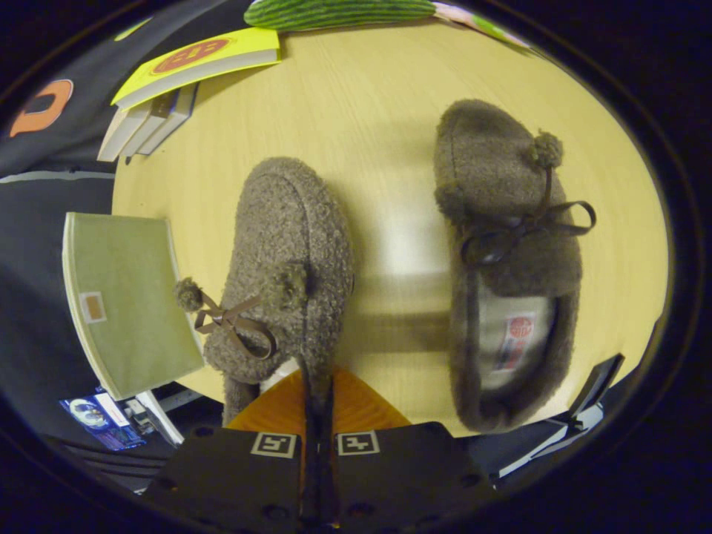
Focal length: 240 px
(1) what depth is the round wooden table at 368,111 at
Solution: 7.5 in
(2) What's the range from the camera to point 193,232?
Solution: 10.7 in
(3) The pale green storage box lid at 127,297 — depth?
Solution: 7.5 in
(4) Looking at this photo, what's the depth of point 197,228?
Solution: 10.6 in
